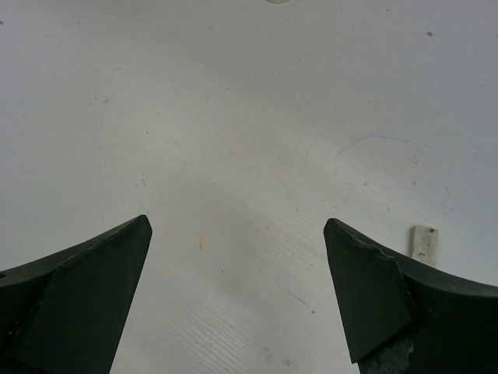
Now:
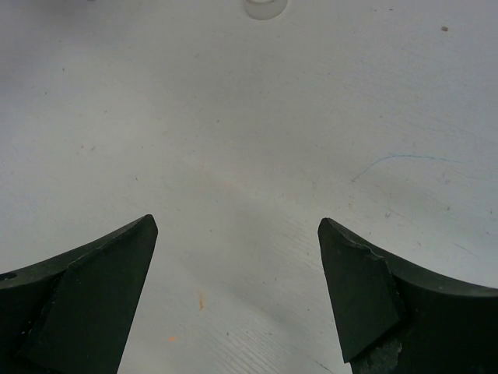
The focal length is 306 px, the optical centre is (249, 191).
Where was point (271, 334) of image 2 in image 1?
[259, 273]
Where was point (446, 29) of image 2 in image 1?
[430, 35]
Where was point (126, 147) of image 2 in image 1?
[139, 103]
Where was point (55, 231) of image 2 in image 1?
[67, 172]
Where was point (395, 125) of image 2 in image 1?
[380, 111]
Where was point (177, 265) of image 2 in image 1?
[181, 210]
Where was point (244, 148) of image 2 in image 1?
[249, 116]
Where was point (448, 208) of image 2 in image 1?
[414, 182]
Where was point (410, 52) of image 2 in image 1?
[399, 50]
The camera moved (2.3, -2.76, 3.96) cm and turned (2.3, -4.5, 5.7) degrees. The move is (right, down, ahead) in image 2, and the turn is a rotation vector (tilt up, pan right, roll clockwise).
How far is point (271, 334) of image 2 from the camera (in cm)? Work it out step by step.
Match in image 1: (259, 273)
Lens distortion: small
With the camera's turn undone = (259, 273) rotated by (-2.3, 4.5, -5.7) degrees = (292, 284)
Disparity in y = 284 - 334 = -50 px
Pixels from centre = 284 - 191 = 93 px
Depth = (focal length × move down - pixels from centre × move ahead) / disparity = (306 × (-2.76) - 93 × 3.96) / (-50) = (-844.56 - 368.28) / (-50) = -1212.84 / (-50) = 24.3 cm
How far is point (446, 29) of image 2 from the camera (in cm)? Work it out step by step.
Match in image 1: (430, 35)
Lens distortion: small
With the camera's turn undone = (430, 35) rotated by (-2.3, 4.5, -5.7) degrees = (443, 24)
Disparity in y = 24 - 29 = -5 px, too small to triangulate
Estimated depth ≈ 29.2 cm
